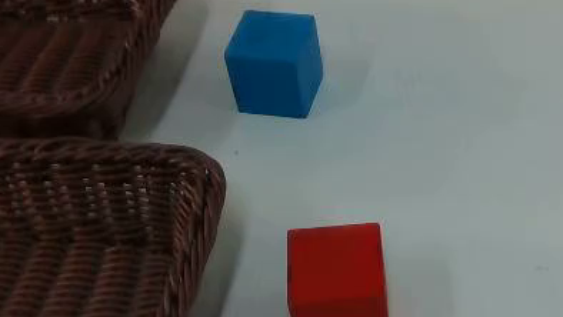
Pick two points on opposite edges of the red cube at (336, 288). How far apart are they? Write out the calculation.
True size ≈ 4.8 cm
Edges: (288, 293), (385, 284)
Apparent size = √((385 − 288)² + (293 − 284)²) = 97 px
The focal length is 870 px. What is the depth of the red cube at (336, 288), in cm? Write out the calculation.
Depth = focal length × true size / apparent size = 870 × 4.8 / 97 = 43.1 cm
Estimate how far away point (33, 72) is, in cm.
61.4
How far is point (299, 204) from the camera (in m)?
0.540
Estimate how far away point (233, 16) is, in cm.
67.5
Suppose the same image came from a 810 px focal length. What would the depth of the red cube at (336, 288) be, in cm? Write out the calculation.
Depth = focal length × true size / apparent size = 810 × 4.8 / 97 = 40.1 cm
